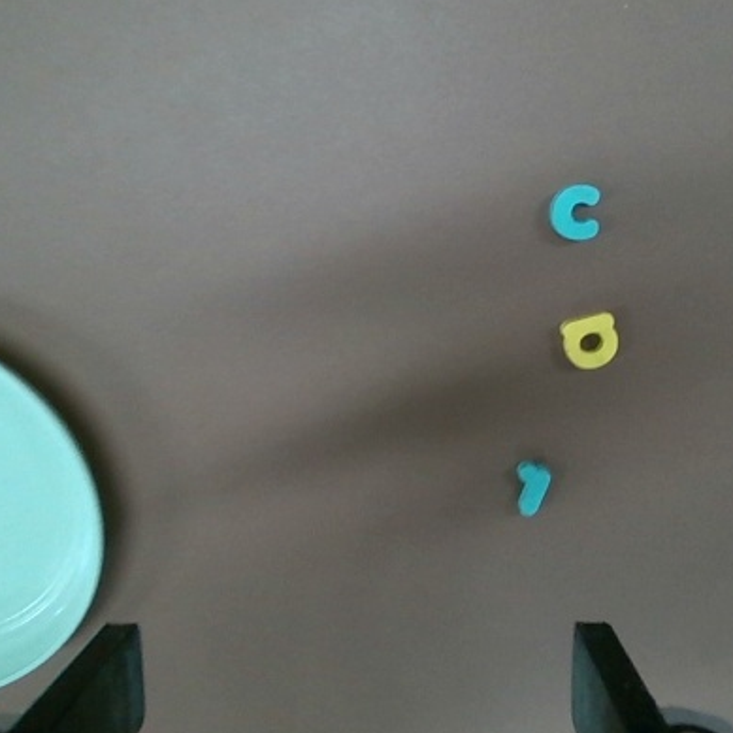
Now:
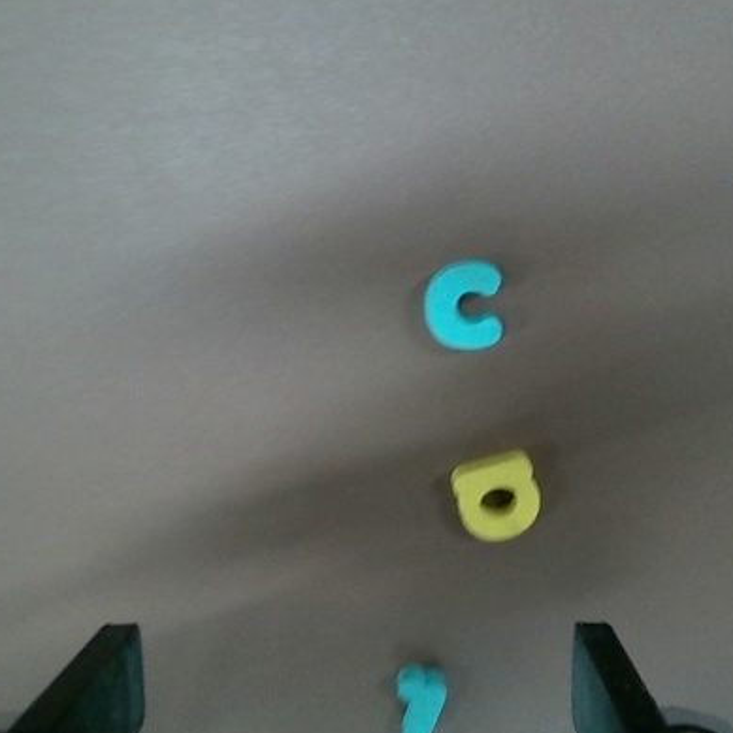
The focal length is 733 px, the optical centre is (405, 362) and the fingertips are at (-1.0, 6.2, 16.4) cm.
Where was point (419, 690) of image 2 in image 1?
[532, 474]
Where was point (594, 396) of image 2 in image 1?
[655, 273]
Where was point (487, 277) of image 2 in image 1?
[591, 194]
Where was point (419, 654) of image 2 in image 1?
[532, 452]
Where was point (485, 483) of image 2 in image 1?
[582, 329]
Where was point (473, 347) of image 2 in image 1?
[581, 238]
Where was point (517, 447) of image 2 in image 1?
[604, 307]
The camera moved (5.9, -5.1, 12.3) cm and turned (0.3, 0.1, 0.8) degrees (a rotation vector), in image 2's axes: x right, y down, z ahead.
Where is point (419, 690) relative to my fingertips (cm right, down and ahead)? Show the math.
In image 1: (532, 474)
Lens distortion: small
Without the rotation = (532, 474) rotated by (-0.3, -0.1, -0.8) degrees = (532, 476)
Shift in y = 476 − 690 = -214 px
Pixels from centre = 476 − 362 = 114 px
Depth = (focal length × move down − pixels from centre × move ahead) / shift = (733 × (-5.1) − 114 × 12.3) / (-214) = (-3738.3 − 1402.2) / (-214) = -5140.5 / (-214) = 24.0 cm
Right of the camera = (x − centre x) × depth / focal length = (419 − 405) × 24.0 / 733 = 0.5 cm
Down from the camera = (y − centre y) × depth / focal length = (690 − 362) × 24.0 / 733 = 10.7 cm
Offset = (right, down, depth) − fingertips = (0.5, 10.7, 24.0) − (-1.0, 6.2, 16.4) = (1.5, 4.5, 7.6) cm
Between the fingers? no
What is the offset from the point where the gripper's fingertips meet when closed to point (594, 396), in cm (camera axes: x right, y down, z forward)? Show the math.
In image 1: (655, 273)
Lens distortion: small
Without the rotation = (655, 273) rotated by (-0.3, -0.1, -0.8) degrees = (652, 273)
Shift in y = 273 − 396 = -123 px
Pixels from centre = 273 − 362 = -89 px
Depth = (focal length × move down − pixels from centre × move ahead) / shift = (733 × (-5.1) − (-89) × 12.3) / (-123) = (-3738.3 − (-1094.7)) / (-123) = -2643.6 / (-123) = 21.5 cm
Right of the camera = (x − centre x) × depth / focal length = (594 − 405) × 21.5 / 733 = 5.5 cm
Down from the camera = (y − centre y) × depth / focal length = (396 − 362) × 21.5 / 733 = 1.0 cm
Offset = (right, down, depth) − fingertips = (5.5, 1.0, 21.5) − (-1.0, 6.2, 16.4) = (6.5, -5.2, 5.1) cm
Between the fingers? no
